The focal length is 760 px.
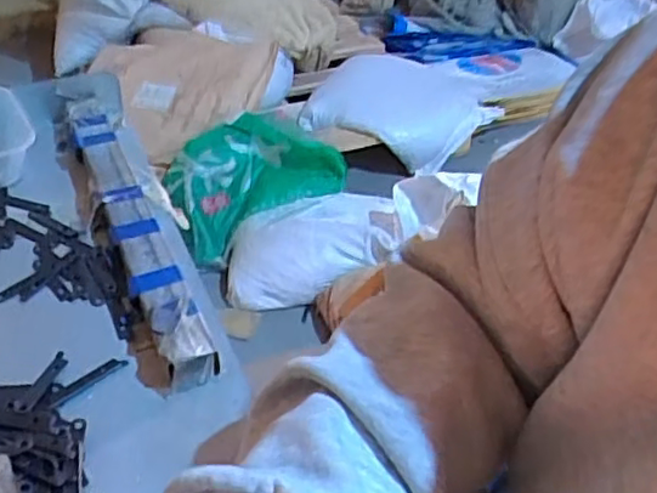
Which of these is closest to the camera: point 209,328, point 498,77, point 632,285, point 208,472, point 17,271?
point 632,285

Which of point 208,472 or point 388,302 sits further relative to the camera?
point 388,302

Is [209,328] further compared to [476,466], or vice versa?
[209,328]

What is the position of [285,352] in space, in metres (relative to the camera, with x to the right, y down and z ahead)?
(-0.096, 0.240, 1.714)

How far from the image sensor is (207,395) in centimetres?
42.9

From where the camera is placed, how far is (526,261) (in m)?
0.324

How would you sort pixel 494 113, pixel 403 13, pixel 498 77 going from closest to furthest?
pixel 494 113
pixel 498 77
pixel 403 13

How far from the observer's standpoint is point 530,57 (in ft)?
8.576

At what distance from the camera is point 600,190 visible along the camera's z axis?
0.280 meters

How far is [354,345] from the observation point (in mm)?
347

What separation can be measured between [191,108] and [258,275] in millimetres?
594

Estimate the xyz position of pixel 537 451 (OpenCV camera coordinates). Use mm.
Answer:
(91, 89, 332)

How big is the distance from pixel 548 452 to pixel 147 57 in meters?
2.083

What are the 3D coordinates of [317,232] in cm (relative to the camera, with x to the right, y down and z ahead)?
(-2.5, -3.2, 176.3)

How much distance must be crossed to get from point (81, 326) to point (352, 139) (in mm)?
1627

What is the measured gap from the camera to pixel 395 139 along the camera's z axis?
2.111 m

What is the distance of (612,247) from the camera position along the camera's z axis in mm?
277

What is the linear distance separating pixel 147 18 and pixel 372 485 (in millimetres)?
2230

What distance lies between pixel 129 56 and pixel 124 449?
195.2 cm

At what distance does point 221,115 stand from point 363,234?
25.48 inches

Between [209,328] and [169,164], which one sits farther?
[169,164]

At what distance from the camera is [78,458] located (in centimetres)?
37.9

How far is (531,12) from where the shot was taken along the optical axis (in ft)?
8.803
